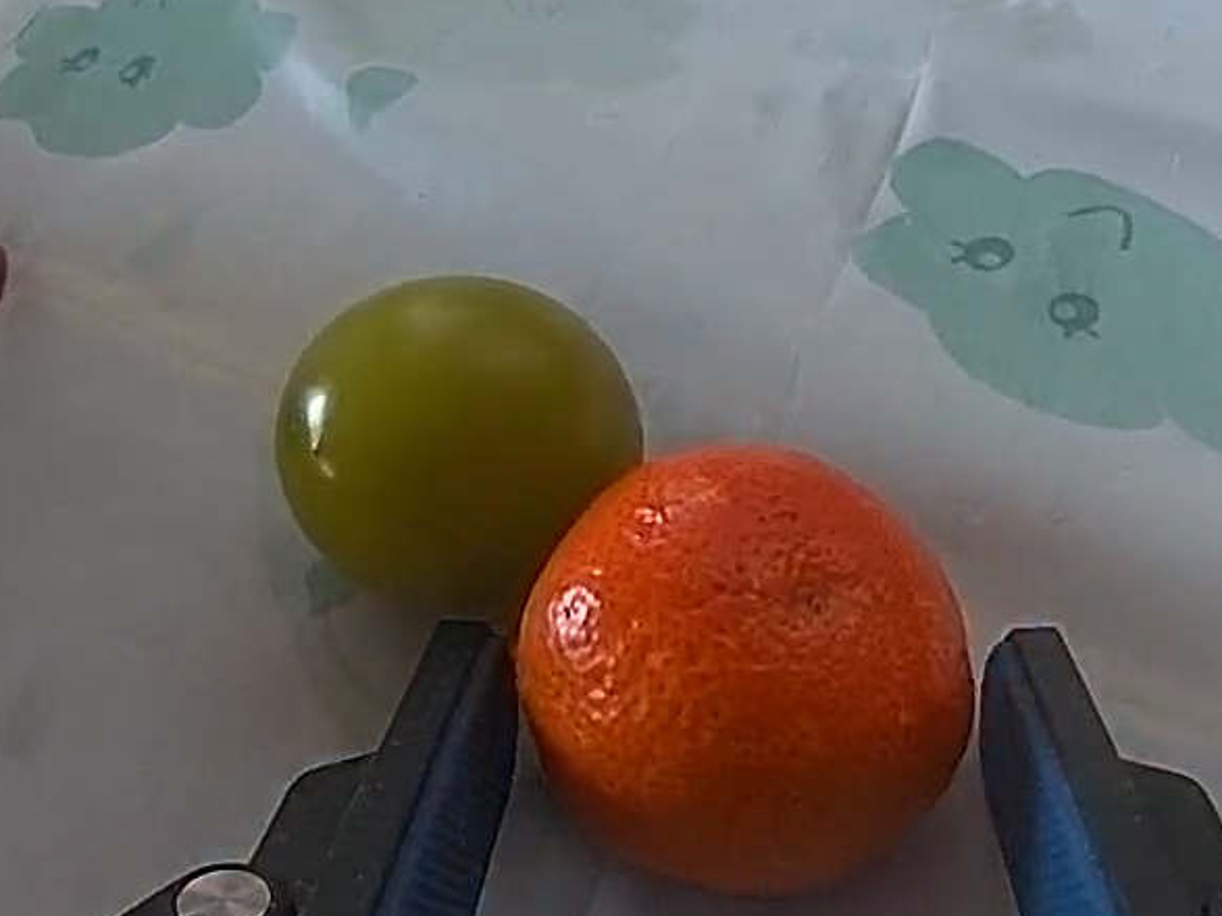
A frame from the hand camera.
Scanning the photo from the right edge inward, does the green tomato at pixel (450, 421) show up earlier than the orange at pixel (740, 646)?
no
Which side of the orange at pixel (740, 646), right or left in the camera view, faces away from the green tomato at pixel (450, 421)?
right
